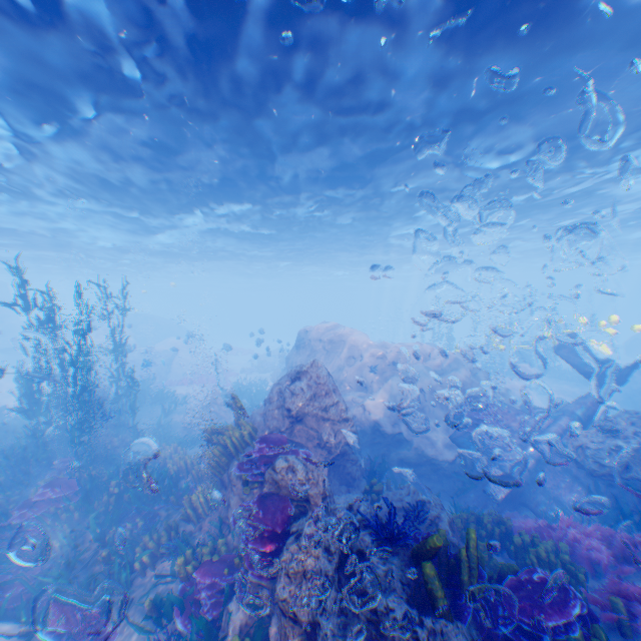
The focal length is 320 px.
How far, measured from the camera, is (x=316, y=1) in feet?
21.9

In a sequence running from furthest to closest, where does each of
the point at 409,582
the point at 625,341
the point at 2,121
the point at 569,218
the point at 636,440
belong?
the point at 625,341, the point at 569,218, the point at 2,121, the point at 636,440, the point at 409,582

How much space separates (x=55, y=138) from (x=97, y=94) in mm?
3730

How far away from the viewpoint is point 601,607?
17.2ft

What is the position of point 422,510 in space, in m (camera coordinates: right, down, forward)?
(1.96, 3.65, 6.17)

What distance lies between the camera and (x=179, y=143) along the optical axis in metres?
12.0

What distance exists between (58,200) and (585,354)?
90.8 feet

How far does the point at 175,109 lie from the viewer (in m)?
10.0

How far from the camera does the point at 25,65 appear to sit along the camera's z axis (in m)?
8.12

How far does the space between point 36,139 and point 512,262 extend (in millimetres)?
52201

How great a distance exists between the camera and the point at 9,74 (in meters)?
8.40

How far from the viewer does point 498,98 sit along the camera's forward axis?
992 cm

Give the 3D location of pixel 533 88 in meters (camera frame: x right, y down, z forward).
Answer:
(6.31, -6.88, 9.51)

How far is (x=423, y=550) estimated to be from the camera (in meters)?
4.12

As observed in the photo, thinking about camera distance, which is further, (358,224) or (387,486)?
(358,224)

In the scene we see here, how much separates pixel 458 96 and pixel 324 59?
441 cm

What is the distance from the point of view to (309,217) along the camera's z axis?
2183 centimetres

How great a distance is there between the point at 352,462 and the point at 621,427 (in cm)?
846

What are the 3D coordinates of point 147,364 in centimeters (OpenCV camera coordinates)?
(-837, 211, 1552)

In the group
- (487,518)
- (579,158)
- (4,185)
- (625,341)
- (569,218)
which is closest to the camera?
(487,518)

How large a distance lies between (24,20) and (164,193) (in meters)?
10.1

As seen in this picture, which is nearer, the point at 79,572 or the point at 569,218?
the point at 79,572

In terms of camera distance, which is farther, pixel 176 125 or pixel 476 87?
pixel 176 125
